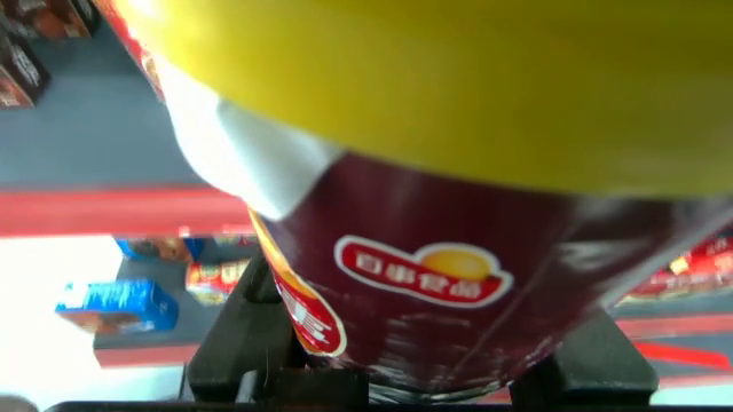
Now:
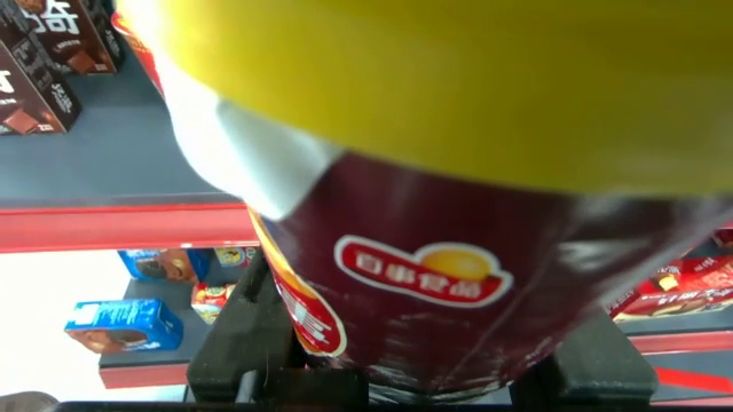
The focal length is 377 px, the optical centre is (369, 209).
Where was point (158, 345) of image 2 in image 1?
[152, 326]
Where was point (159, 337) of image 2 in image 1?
[153, 318]
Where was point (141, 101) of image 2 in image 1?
[118, 71]
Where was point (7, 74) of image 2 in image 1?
out of view
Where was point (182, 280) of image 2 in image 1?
[176, 260]
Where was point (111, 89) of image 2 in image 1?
[85, 58]
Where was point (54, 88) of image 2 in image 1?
[17, 58]
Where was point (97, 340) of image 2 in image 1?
[90, 322]
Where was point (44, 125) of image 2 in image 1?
[8, 99]
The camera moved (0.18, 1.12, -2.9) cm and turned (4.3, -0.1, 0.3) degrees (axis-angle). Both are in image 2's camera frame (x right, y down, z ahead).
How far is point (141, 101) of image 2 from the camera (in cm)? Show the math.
In image 1: (118, 71)
Lens distortion: small
Without the rotation = (118, 71) rotated by (-4.3, 0.1, -0.3) degrees = (124, 104)
Parallax in x = 124 - 141 = -17 px
Pixels from centre = 124 - 369 = -245 px
Depth = (focal length · move right - pixels from centre · move ahead) / parallax = (377 · 0.18 - (-245) · (-2.9)) / (-17) = (67.86 - 710.5) / (-17) = -642.64 / (-17) = 37.8 cm
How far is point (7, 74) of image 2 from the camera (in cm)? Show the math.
In image 1: out of view, so can't triangulate
Estimated depth ≈ 30.4 cm
